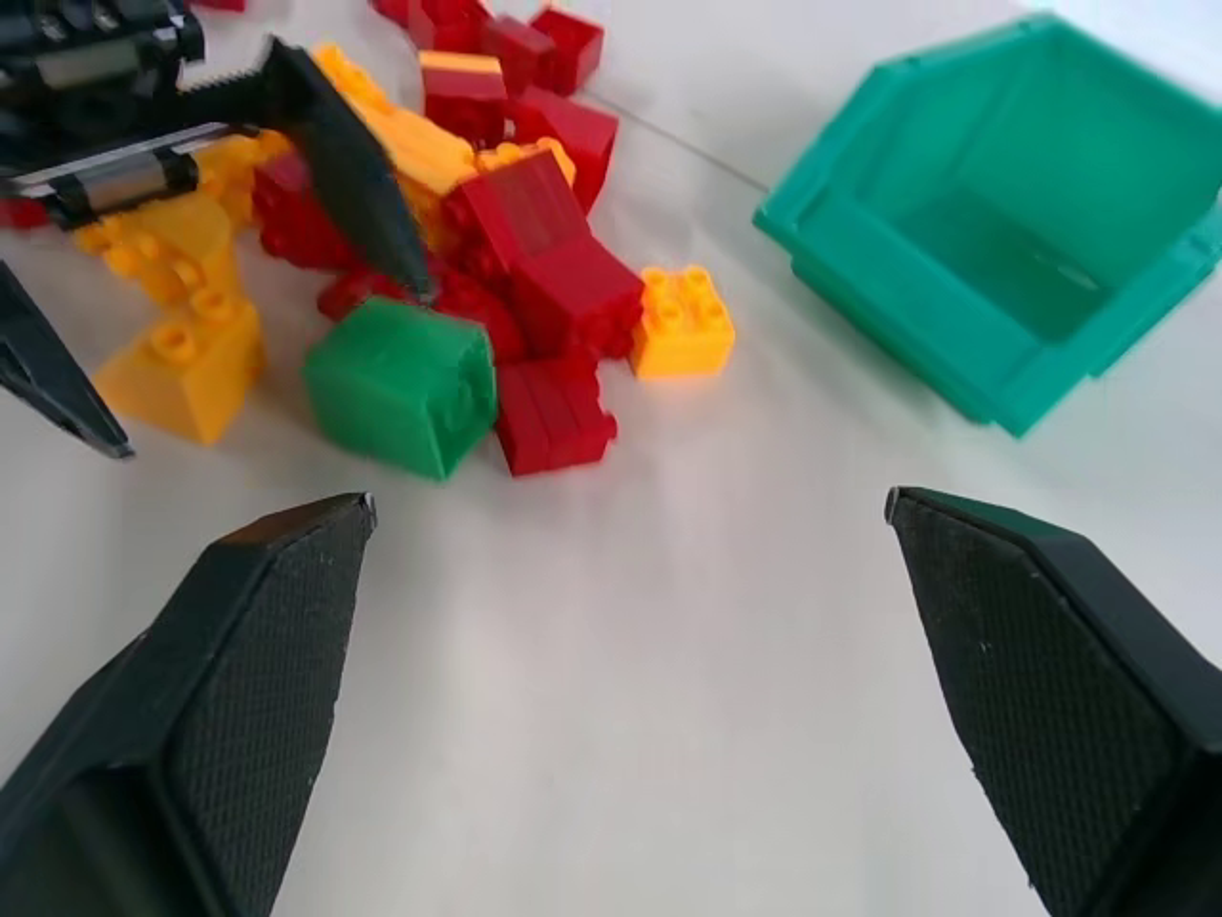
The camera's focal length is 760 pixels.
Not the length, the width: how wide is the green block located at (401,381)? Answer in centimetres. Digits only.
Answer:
5.1
